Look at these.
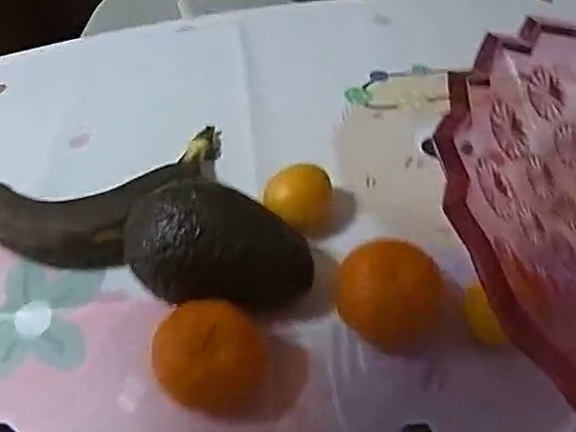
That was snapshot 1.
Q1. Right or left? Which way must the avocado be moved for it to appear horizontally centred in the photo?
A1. right

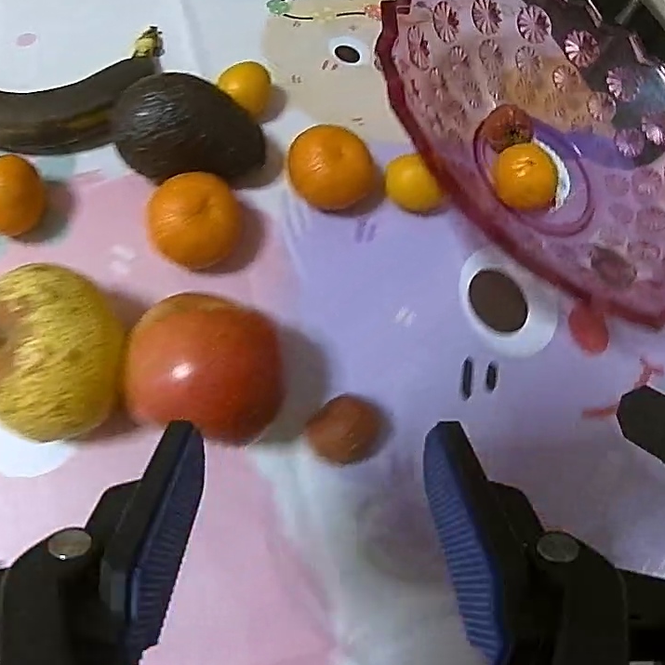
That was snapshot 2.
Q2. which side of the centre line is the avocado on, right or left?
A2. left

